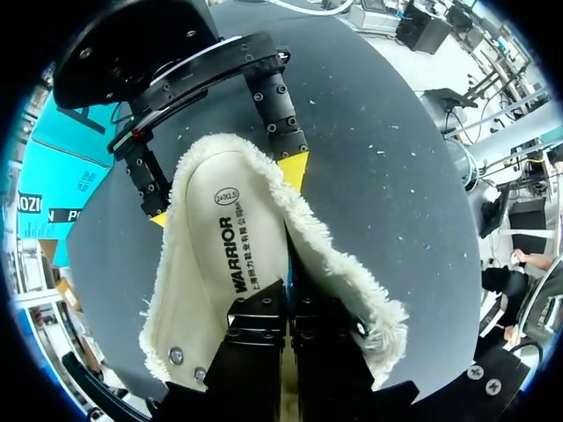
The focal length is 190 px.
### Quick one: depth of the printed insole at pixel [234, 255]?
10.9 centimetres

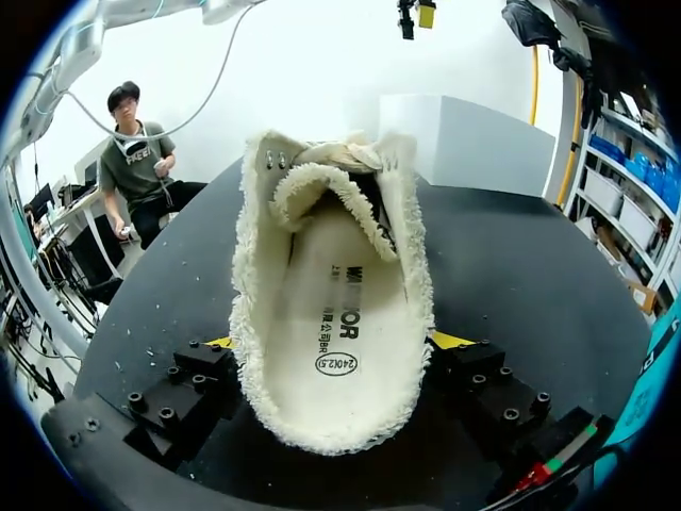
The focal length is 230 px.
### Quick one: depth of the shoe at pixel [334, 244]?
14.2 centimetres

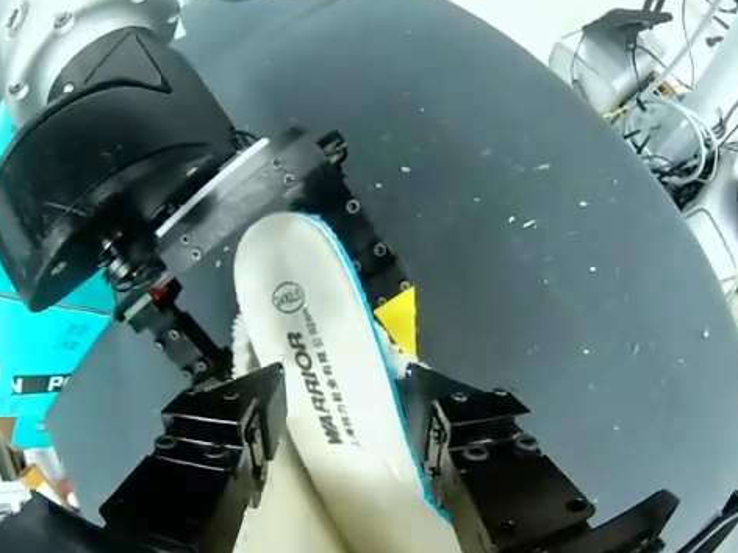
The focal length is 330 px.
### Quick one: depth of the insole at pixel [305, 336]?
11.3 centimetres

